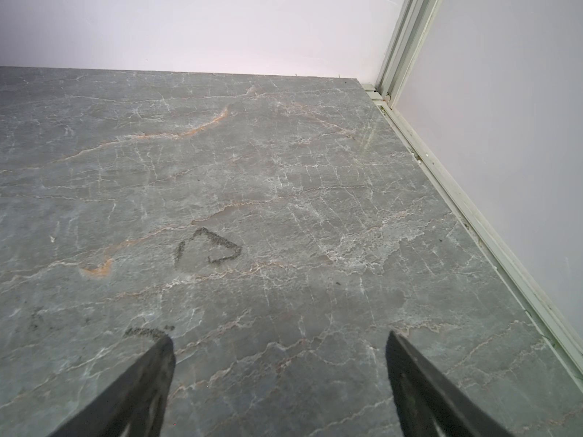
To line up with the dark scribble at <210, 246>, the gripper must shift left.
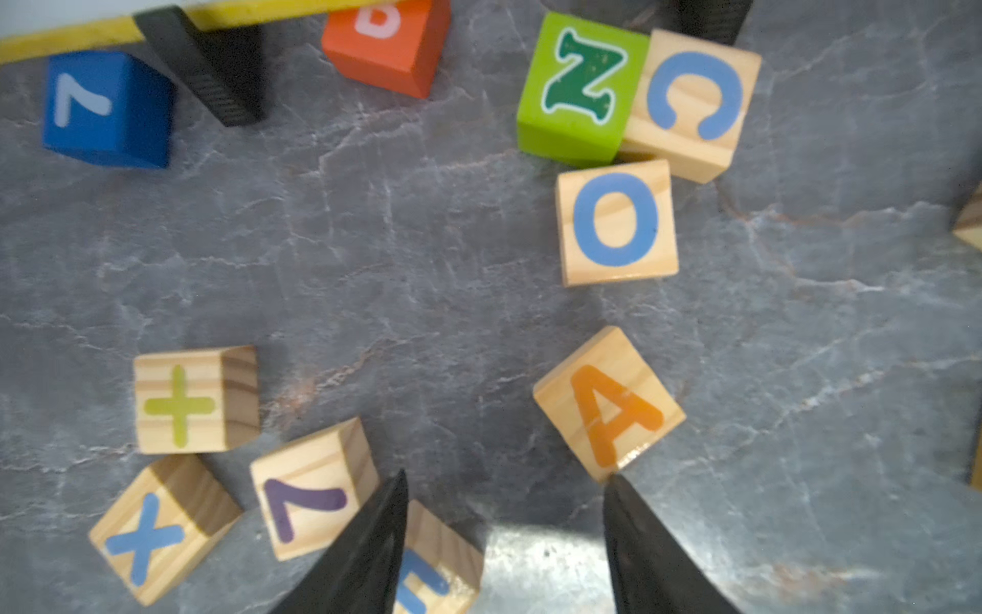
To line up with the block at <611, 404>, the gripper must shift right.
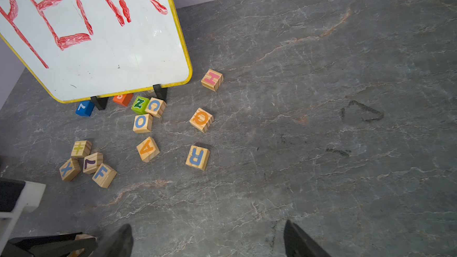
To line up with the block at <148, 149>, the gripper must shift left.
